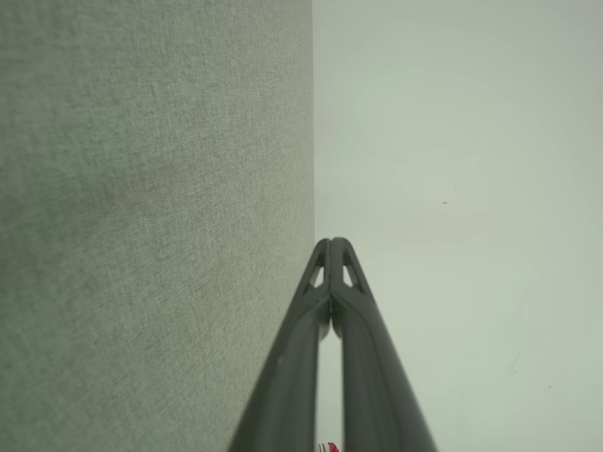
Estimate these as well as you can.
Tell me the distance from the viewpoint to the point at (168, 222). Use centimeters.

Roughly 13.5 centimeters.

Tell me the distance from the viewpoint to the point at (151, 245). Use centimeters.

Roughly 12.8 centimeters.

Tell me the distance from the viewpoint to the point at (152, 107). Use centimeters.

Roughly 12.2 centimeters.

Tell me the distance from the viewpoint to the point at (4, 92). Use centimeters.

Roughly 8.0 centimeters.

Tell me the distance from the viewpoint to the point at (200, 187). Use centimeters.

Roughly 15.4 centimeters.

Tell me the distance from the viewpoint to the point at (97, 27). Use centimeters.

Roughly 10.0 centimeters.

